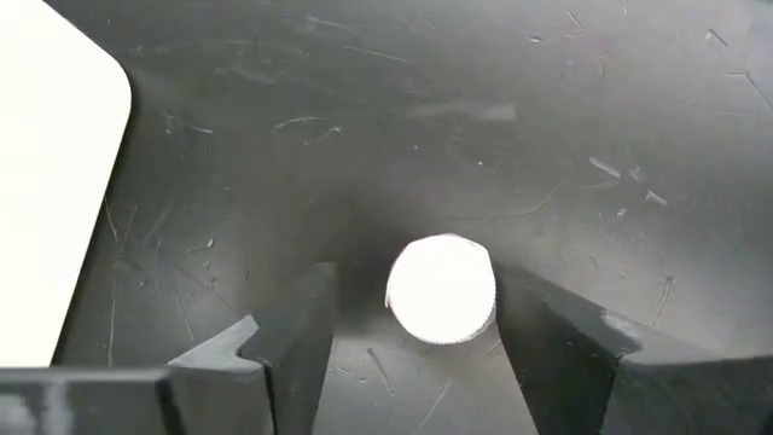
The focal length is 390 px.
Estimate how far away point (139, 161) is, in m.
0.164
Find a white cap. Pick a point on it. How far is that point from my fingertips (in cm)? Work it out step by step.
Where the fingertips would meet: pixel (422, 282), depth ≈ 10.9 cm
White cap: pixel (441, 285), depth ≈ 9.0 cm
Forward = object depth - fingertip depth = 9.0 - 10.9 = -1.9 cm
Right of the fingertips ≈ 0.2 cm
Down from the fingertips ≈ -0.3 cm
Total distance = √(forward² + right² + down²) = √((-1.9)² + 0.2² + (-0.3)²) = 1.9 cm
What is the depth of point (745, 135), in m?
0.156
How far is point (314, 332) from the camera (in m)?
0.082
